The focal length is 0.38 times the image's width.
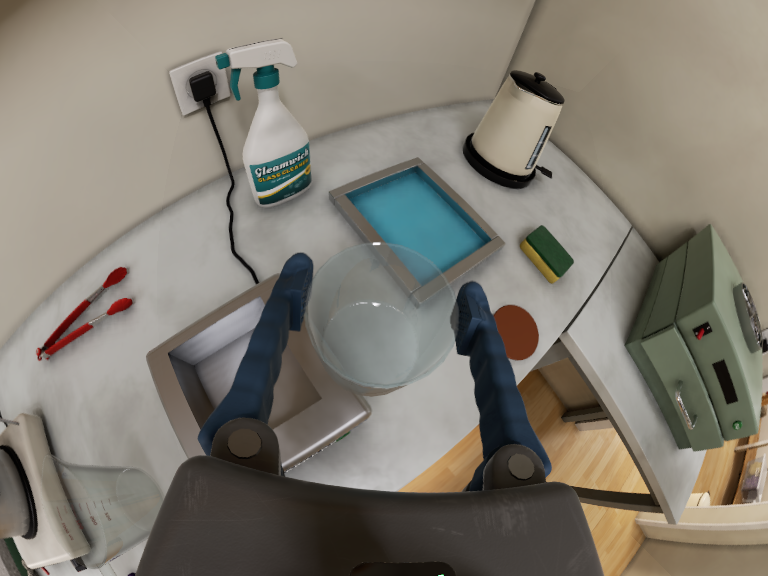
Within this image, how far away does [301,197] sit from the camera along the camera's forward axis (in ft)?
1.53

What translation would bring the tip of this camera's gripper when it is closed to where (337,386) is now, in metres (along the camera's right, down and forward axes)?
(-0.041, 0.084, 0.064)

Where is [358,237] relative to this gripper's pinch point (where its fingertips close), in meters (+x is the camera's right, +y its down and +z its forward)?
(-0.040, -0.081, 0.268)

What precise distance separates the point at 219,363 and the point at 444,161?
0.55 meters

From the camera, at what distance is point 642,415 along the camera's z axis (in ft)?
1.20

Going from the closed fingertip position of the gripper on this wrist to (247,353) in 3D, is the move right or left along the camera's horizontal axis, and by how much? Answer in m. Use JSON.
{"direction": "left", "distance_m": 0.050}

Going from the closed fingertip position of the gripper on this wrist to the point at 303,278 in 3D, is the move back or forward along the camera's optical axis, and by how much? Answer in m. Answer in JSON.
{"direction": "back", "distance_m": 0.030}

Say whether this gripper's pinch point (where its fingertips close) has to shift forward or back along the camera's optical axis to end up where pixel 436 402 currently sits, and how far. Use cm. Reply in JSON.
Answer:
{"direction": "forward", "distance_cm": 17.4}

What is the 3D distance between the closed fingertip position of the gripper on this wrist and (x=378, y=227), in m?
0.30

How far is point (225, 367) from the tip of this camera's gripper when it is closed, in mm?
228

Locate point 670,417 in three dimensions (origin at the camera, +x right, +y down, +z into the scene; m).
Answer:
(0.609, 0.275, 0.351)

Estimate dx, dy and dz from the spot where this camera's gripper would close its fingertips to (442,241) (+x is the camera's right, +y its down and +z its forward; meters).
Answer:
(0.095, -0.078, 0.286)

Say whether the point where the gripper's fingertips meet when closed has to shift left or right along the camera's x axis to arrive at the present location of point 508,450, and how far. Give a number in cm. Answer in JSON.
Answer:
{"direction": "right", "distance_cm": 3.6}

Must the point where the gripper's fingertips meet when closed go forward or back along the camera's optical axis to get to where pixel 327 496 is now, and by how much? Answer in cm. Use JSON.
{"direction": "back", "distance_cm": 13.1}

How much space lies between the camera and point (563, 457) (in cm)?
109.6

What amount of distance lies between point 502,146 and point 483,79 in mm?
390

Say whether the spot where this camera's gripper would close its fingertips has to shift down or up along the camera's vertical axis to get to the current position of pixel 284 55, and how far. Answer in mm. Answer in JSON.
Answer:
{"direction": "up", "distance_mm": 279}

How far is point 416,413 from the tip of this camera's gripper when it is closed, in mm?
231

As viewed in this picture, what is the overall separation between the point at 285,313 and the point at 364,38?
0.55m

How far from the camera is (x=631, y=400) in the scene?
1.244ft
